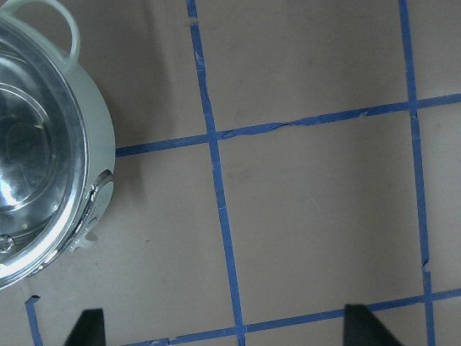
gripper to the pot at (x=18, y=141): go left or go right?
left
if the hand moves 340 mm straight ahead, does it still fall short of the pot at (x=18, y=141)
no
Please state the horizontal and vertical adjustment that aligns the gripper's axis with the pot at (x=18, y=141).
left: 194 mm, up: 68 mm
